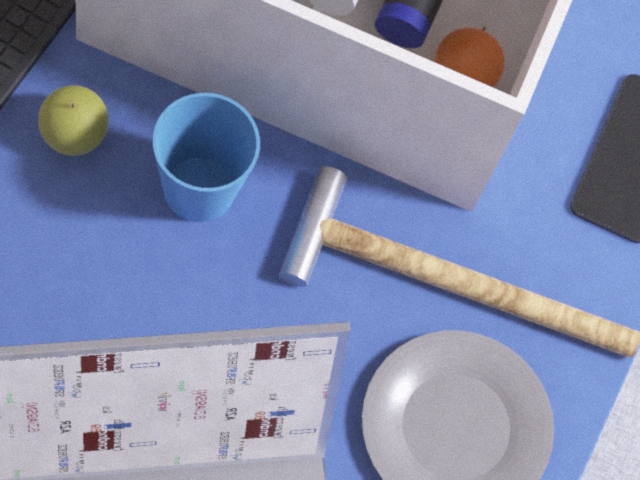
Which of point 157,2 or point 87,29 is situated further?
point 87,29

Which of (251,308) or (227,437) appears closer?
(227,437)

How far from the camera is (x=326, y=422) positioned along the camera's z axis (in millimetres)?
1563

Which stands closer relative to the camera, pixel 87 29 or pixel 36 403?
pixel 36 403

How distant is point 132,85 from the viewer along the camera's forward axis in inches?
68.18

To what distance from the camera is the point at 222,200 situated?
1.630m

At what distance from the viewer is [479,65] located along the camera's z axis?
5.612ft

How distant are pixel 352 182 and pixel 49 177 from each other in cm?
27.5

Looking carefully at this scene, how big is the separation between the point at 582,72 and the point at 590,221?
154 millimetres

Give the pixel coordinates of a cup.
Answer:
(204, 154)

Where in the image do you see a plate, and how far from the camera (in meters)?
[457, 412], 1.654 meters

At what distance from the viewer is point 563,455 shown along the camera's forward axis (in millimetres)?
1656

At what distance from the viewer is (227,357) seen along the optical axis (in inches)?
56.92

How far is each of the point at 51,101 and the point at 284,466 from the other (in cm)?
38.2

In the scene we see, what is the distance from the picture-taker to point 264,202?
170.7 centimetres

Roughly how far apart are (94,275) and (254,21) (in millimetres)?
275

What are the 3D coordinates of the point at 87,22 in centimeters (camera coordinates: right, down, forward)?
(-21.1, -19.7, 170.0)

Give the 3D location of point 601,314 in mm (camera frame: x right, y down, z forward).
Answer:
(256, 68, 1707)

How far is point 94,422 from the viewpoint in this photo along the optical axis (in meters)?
1.507
